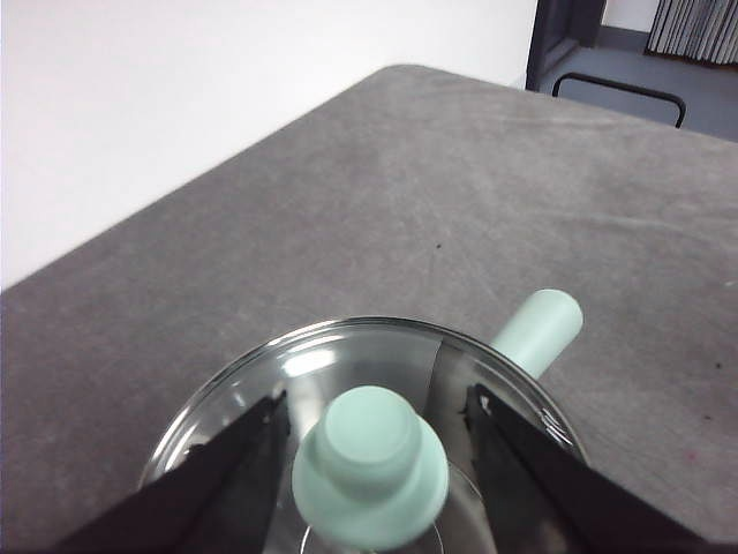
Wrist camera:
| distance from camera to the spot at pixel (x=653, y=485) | 33.1 cm |
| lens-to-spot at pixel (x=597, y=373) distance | 39.4 cm |
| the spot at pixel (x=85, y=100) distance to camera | 46.1 cm |
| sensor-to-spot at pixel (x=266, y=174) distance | 59.5 cm |
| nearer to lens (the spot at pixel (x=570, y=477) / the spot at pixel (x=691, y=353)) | the spot at pixel (x=570, y=477) |
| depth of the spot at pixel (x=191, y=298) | 45.2 cm |
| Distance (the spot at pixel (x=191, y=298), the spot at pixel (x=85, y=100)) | 19.8 cm |
